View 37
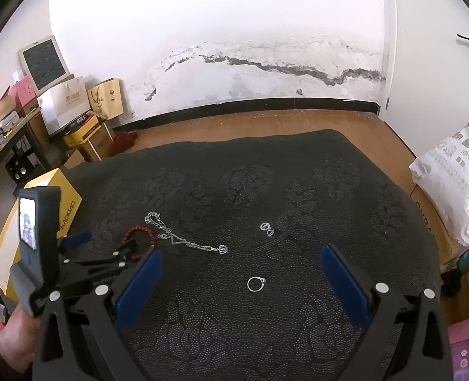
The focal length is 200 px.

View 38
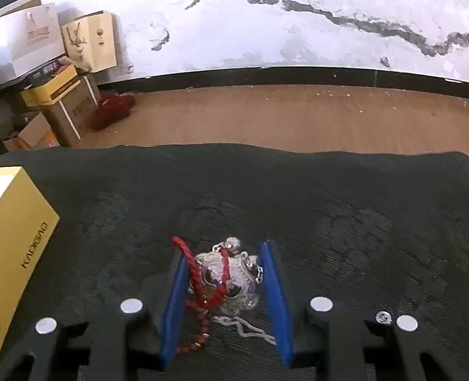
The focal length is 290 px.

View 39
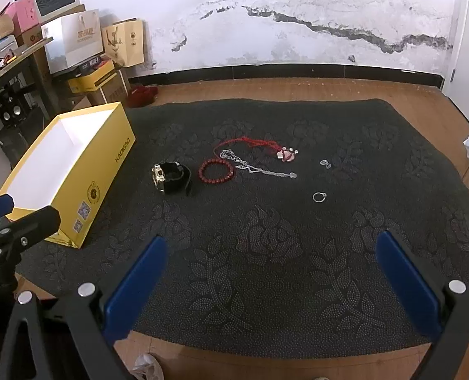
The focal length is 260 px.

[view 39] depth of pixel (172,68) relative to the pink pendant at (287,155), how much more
1.288 m.
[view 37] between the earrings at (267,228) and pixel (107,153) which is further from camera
Pixel (107,153).
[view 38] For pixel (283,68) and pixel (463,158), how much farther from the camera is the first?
1.074 m.
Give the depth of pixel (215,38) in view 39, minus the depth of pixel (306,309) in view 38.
1.456 m.
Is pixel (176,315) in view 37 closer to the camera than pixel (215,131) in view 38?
Yes.
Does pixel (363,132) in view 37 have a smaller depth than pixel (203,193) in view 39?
No.
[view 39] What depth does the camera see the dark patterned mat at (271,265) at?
0.337 m.
